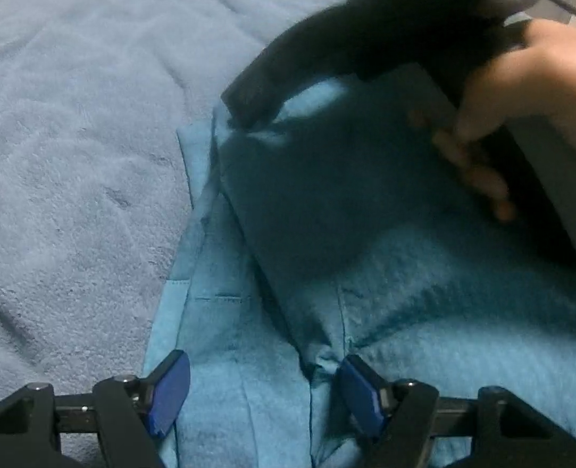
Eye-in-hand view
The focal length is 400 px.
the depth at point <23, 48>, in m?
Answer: approx. 0.386m
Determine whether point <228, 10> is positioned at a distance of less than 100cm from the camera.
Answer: yes
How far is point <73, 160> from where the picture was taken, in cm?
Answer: approx. 23.2cm
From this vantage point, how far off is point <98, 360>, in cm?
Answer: approx. 16.7cm
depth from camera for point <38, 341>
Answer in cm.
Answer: approx. 16.0cm
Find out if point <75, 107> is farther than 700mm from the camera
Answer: no
